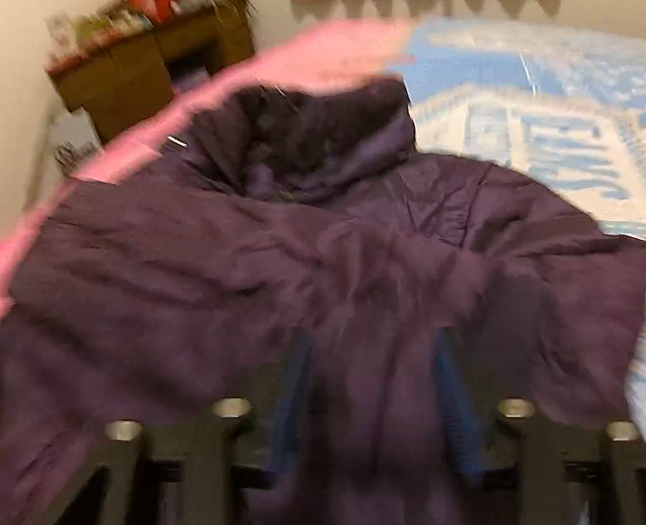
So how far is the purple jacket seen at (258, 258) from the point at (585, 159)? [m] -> Approx. 0.315 meters
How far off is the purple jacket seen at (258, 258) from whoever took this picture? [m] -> Approx. 0.176 meters
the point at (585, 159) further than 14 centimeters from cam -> Yes
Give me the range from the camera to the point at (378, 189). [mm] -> Approx. 257 millimeters
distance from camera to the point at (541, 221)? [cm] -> Approx. 18.7 centimeters
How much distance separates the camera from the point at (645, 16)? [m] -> Approx. 1.038 meters
